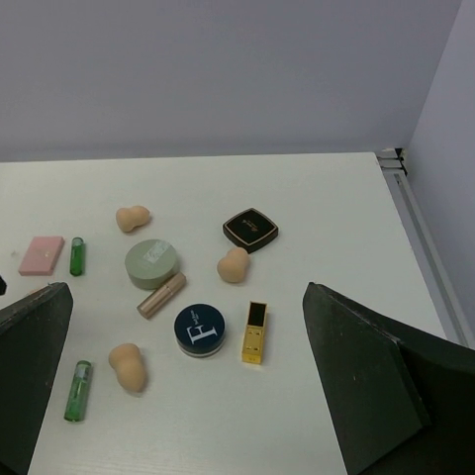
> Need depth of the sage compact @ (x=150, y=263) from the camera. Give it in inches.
That's 21.9 inches.
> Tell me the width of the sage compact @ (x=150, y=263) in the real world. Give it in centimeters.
Looks like 7.8 centimeters.
